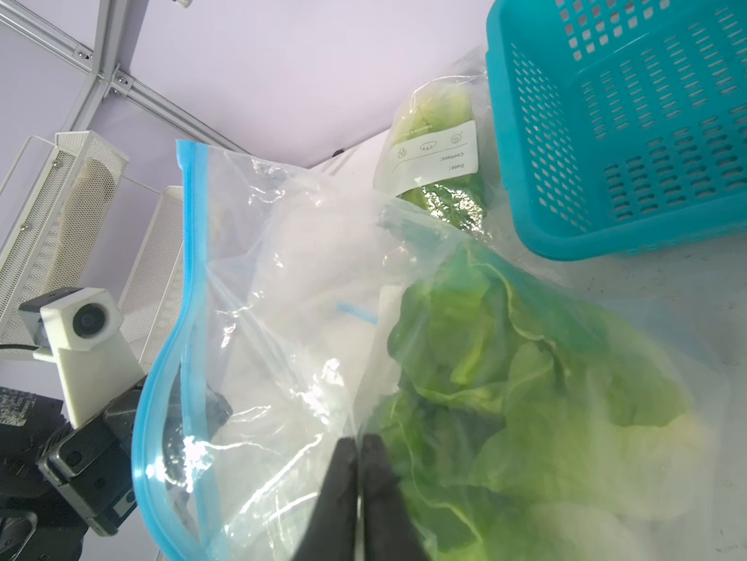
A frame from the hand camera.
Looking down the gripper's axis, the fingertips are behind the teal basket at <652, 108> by 237 mm.
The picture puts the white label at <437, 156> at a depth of 291 mm.
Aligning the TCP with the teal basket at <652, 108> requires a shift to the right.
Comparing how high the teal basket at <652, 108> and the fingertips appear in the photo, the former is higher.
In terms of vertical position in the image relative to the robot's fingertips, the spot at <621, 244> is further up.
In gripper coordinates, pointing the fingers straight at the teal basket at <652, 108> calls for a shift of 251 mm to the right and 87 mm up.
